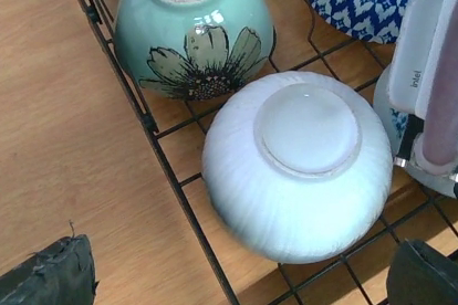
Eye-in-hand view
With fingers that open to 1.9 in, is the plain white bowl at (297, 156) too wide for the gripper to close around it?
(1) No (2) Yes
(2)
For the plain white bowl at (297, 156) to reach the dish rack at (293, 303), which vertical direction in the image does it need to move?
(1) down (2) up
(1)
